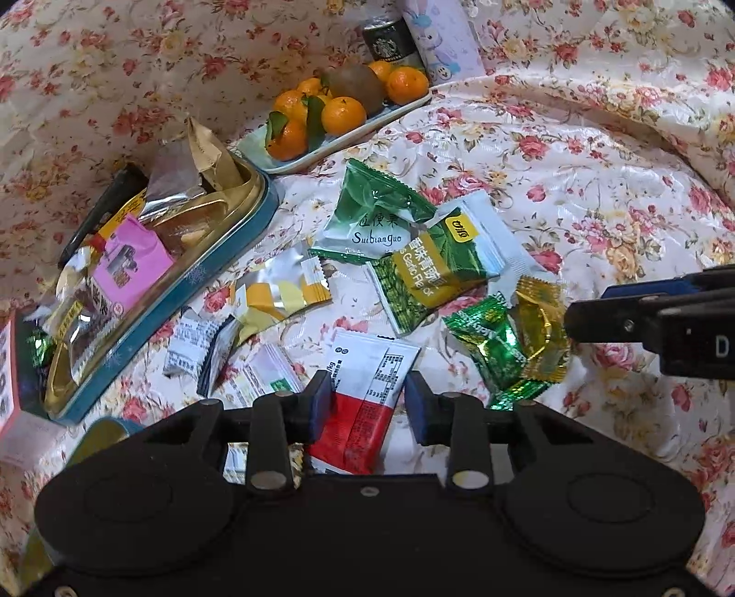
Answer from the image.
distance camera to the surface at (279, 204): 26.3 centimeters
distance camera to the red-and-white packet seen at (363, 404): 16.2 centimeters
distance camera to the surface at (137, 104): 24.0 centimeters
